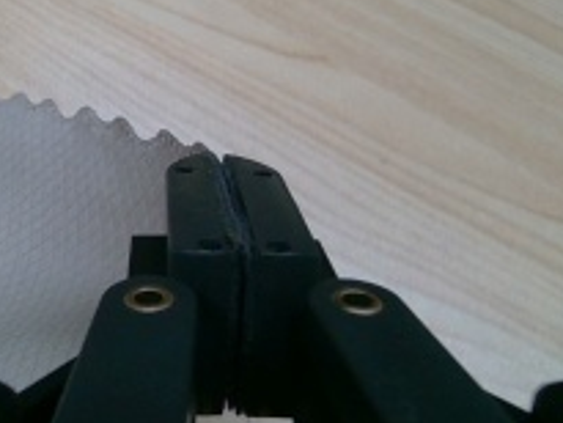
Q: Estimate how far from the lens the surface at (347,157) is.
A: around 194 millimetres
Q: Give me the range from the camera to the surface at (28,92).
A: around 182 millimetres
Q: Tell me the distance between the surface at (399,240) and the surface at (347,157).
A: around 30 millimetres
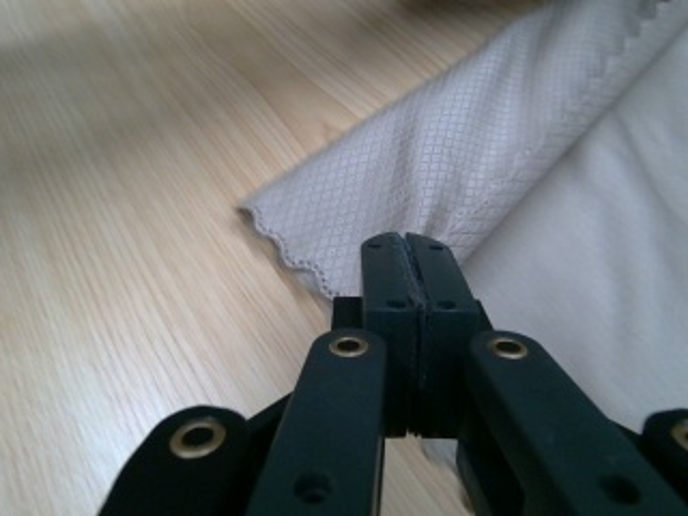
Q: Estimate how far from the lens the surface at (33,241) is.
A: around 151 millimetres
Q: Give me the range from the camera to the surface at (82,121).
A: around 182 millimetres
Q: Tell me the distance between the surface at (22,52) and the surface at (65,334).
A: around 151 millimetres
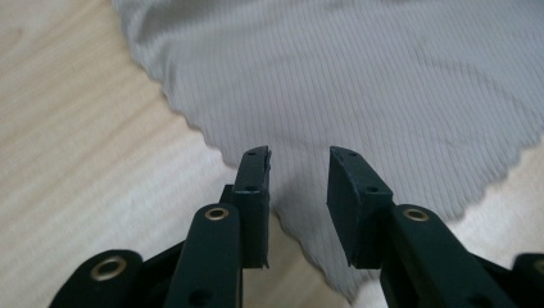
Q: Estimate how far from the lens the cloth seen at (359,77) is.
A: around 143 millimetres
Q: Give me the range from the camera to the surface at (37,159).
A: around 131 millimetres
Q: Tell me the distance between the cloth seen at (359,77) and the surface at (245,113).
A: around 61 millimetres
